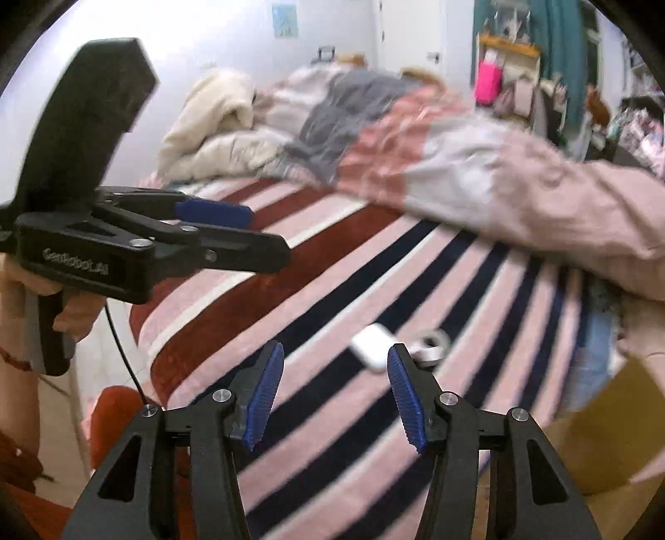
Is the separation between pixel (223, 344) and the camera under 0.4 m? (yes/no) Yes
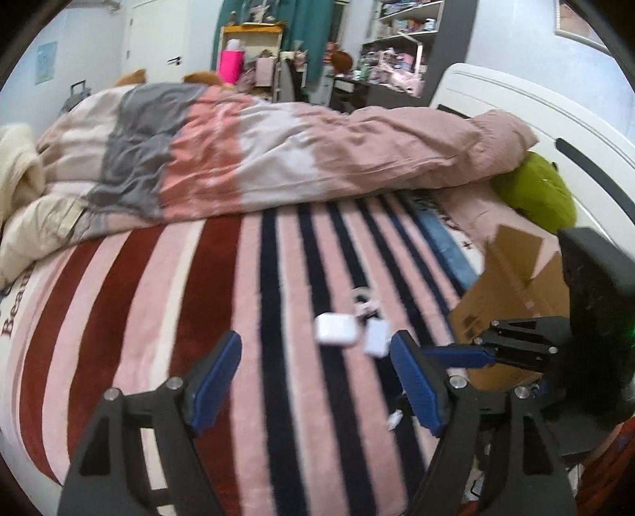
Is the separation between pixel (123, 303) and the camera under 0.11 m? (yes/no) No
